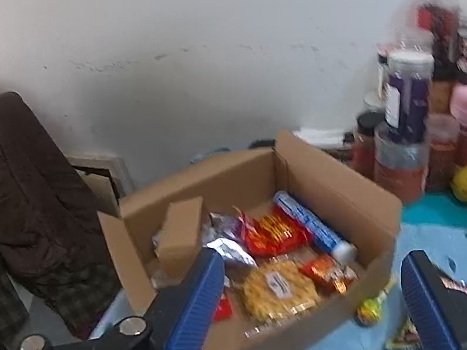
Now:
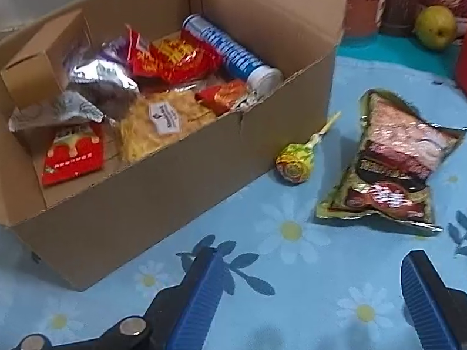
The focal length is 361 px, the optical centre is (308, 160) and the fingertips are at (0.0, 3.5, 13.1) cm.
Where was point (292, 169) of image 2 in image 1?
[368, 318]
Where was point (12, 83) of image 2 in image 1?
[163, 256]
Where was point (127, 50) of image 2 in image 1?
[241, 230]
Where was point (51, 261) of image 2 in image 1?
out of view
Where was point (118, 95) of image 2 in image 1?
[239, 266]
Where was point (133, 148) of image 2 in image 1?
[258, 306]
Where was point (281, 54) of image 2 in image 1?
[356, 234]
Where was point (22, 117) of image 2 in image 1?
[165, 278]
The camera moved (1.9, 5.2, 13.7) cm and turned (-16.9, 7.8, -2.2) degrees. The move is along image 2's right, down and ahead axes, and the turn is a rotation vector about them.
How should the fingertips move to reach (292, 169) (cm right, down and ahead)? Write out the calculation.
In image 1: (368, 318)
Lens distortion: too large to triangulate
Depth by eye: about 25.6 cm
Right of the camera = (x - centre x) * depth / focal length = (292 - 308) * 25.6 / 361 = -1.1 cm
Down from the camera = (y - centre y) * depth / focal length = (169 - 160) * 25.6 / 361 = 0.6 cm
Offset = (right, down, depth) - fingertips = (-1.1, 0.6, 25.6) - (0.0, 3.5, 13.1) = (-1.1, -2.9, 12.5) cm
If I closed now, would that point be between the fingertips? no
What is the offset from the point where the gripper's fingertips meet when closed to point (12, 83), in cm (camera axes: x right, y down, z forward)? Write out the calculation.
In image 1: (163, 256)
Lens distortion: too large to triangulate
Depth by eye: about 18.7 cm
Right of the camera: about -21.0 cm
Down from the camera: about -5.5 cm
Offset = (right, down, depth) - fingertips = (-21.0, -5.5, 18.7) - (0.0, 3.5, 13.1) = (-21.0, -9.0, 5.6) cm
If I closed now, would that point be between the fingertips? no
